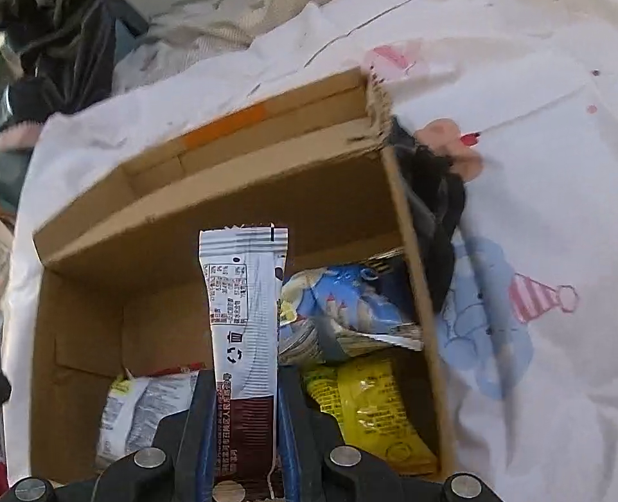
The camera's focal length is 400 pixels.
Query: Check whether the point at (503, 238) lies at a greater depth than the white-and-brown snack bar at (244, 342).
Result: Yes
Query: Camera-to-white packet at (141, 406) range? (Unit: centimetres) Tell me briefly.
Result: It's 25.1 cm away.
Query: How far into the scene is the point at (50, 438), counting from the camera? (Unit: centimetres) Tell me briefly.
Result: 22.7 cm, roughly.
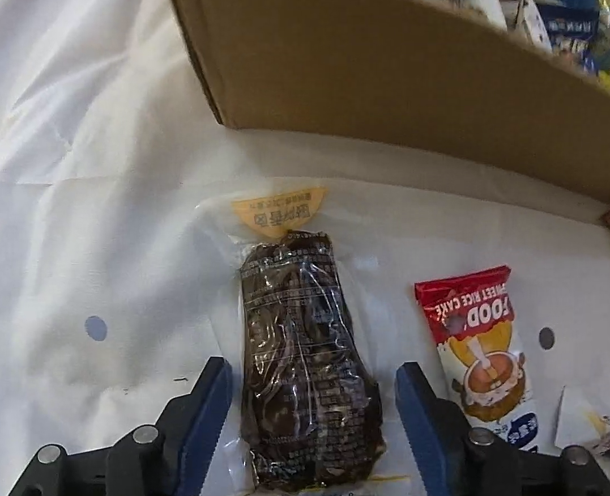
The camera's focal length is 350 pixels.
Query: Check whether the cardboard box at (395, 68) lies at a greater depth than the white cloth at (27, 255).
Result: No
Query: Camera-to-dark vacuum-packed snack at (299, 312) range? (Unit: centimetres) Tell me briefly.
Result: It's 10.8 cm away.
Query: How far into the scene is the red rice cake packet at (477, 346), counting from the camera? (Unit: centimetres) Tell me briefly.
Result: 10.6 cm, roughly.
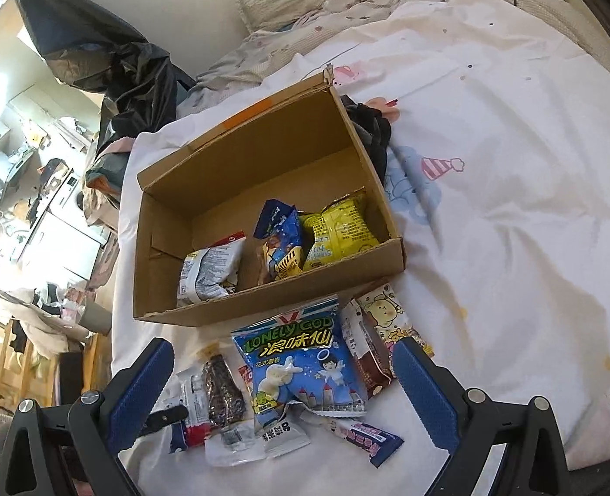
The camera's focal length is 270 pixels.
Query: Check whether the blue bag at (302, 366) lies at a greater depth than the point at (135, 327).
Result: No
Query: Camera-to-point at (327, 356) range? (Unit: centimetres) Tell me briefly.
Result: It's 20.5 cm away.
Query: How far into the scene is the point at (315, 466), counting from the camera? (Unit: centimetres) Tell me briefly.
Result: 17.3 cm, roughly.
